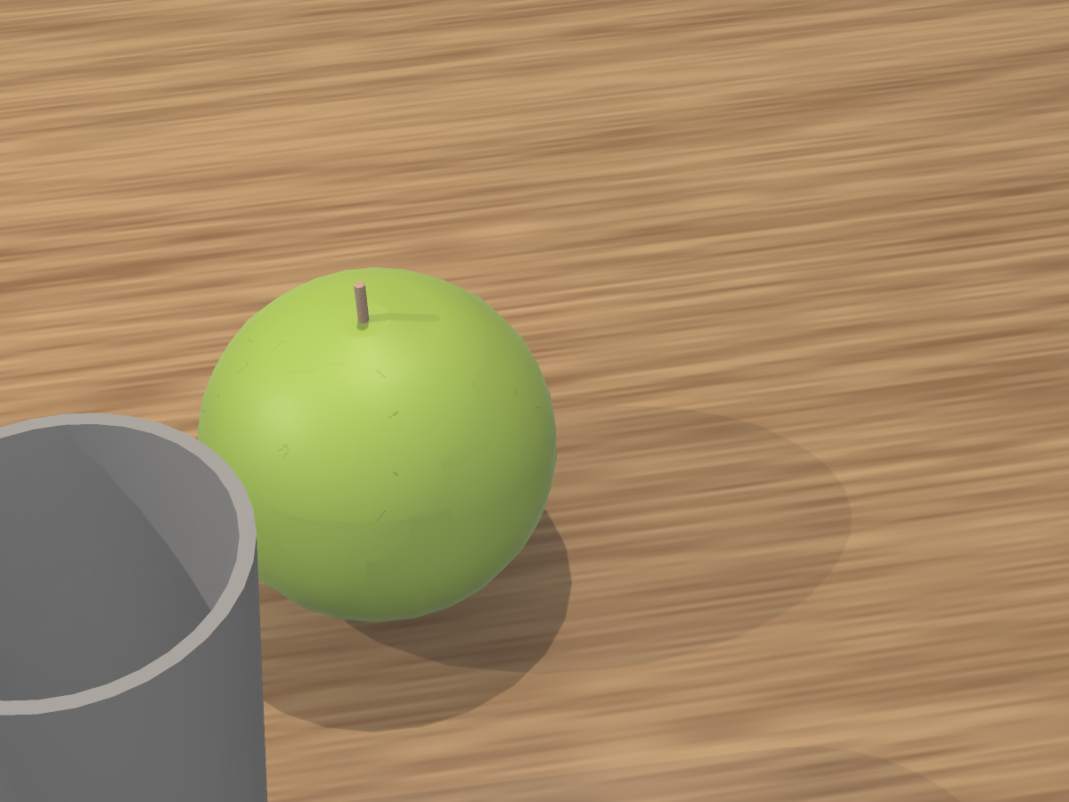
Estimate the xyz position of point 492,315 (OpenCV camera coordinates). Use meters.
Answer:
(-0.010, -0.020, 0.492)

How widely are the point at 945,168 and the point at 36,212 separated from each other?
0.27m

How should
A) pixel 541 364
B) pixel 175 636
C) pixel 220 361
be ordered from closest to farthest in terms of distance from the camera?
pixel 175 636 → pixel 220 361 → pixel 541 364

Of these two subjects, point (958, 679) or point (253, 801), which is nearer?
point (253, 801)

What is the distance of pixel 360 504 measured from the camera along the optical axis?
0.46 metres

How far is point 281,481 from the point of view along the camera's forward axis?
0.47 meters

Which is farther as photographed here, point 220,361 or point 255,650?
point 220,361

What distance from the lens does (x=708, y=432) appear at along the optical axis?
0.56 meters

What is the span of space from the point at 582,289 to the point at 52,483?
8.84 inches

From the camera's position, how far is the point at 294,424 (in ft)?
1.52

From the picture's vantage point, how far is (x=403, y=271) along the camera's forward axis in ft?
1.63

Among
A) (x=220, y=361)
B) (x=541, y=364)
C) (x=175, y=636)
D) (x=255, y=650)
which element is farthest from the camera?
(x=541, y=364)

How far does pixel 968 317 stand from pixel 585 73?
159 mm

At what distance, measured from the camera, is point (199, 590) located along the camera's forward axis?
1.363ft

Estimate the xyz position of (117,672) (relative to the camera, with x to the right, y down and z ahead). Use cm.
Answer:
(-8.5, 5.5, 43.8)

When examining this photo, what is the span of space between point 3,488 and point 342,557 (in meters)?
0.09

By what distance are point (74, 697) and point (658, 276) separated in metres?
0.29

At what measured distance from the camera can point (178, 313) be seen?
23.52 inches

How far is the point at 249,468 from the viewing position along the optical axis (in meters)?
0.47

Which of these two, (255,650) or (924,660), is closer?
(255,650)

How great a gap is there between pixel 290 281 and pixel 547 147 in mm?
94

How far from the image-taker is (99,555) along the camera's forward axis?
41.9 cm

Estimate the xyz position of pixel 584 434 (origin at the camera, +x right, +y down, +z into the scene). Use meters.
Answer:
(0.013, 0.009, 0.557)
